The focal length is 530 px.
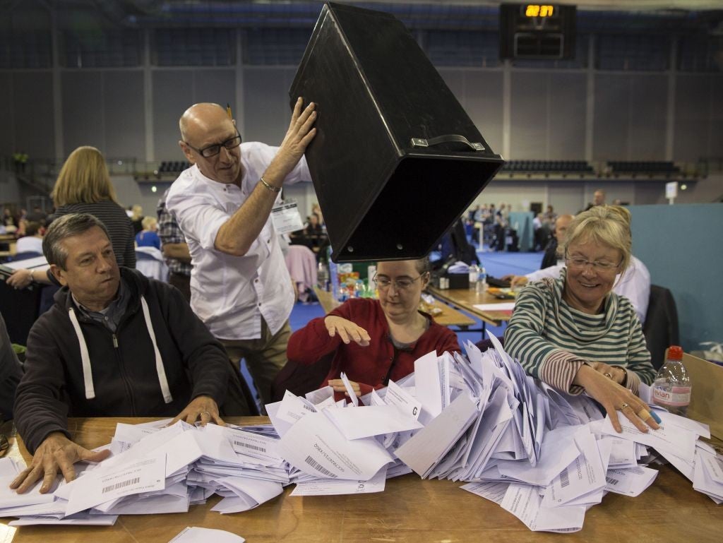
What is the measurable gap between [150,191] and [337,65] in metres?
16.7

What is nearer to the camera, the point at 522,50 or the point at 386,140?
the point at 386,140

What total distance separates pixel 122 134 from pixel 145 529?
1731 centimetres

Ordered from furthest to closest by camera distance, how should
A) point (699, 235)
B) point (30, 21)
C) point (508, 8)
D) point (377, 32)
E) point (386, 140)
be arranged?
point (30, 21) → point (508, 8) → point (699, 235) → point (377, 32) → point (386, 140)

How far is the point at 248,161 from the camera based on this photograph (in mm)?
1911

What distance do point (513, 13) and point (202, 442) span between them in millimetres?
7968

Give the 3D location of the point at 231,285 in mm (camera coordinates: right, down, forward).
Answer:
(-480, 52, 1976)

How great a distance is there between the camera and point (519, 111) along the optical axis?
16938mm

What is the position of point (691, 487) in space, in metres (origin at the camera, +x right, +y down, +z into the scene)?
(0.64, 0.42, 1.04)

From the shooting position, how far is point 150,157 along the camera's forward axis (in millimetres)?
16297

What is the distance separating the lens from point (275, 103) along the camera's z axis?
1633 centimetres

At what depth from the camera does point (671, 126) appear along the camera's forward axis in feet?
56.4

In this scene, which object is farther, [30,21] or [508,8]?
[30,21]

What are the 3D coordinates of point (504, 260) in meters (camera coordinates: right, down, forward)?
(3.42, -0.25, 12.77)

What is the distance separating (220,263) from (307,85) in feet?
3.11

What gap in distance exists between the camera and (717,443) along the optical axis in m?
1.22

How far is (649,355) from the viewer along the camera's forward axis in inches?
64.4

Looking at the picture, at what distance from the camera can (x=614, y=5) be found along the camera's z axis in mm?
11781

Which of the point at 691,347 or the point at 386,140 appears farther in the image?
the point at 691,347

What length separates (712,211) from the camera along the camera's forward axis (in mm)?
3377

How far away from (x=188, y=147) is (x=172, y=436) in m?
0.94

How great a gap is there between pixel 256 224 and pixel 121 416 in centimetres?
67

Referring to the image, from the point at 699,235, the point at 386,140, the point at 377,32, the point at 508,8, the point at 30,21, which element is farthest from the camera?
the point at 30,21
